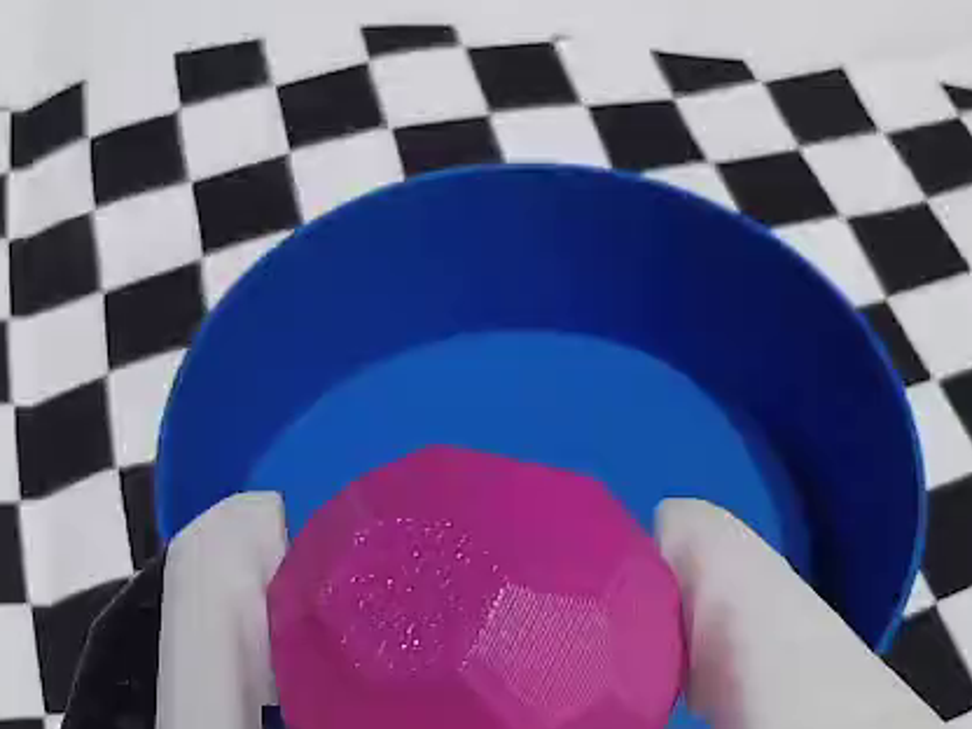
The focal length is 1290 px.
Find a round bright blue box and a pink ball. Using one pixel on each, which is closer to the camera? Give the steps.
Round bright blue box: pixel (592, 321), depth: about 21.9 cm
Pink ball: pixel (477, 613), depth: about 9.9 cm
Depths: 9.9 < 21.9
Closer to the camera: pink ball
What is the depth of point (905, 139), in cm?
25.6
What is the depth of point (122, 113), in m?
0.26
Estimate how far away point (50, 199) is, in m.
0.24
